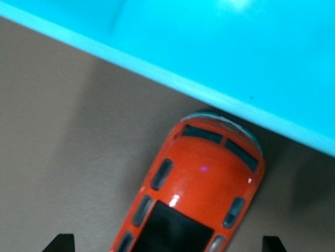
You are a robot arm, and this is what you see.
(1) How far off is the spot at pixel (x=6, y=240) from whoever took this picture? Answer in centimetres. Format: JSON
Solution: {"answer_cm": 21.0}
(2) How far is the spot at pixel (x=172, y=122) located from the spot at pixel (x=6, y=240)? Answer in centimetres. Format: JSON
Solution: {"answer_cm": 13.1}
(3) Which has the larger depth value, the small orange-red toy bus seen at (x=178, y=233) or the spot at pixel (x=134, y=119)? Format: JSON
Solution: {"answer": "spot at pixel (x=134, y=119)"}
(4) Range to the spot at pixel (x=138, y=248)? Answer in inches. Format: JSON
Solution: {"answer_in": 5.6}
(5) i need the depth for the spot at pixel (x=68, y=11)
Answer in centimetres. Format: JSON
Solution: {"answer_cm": 14.4}
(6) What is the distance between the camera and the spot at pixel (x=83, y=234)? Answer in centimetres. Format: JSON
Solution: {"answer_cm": 20.1}
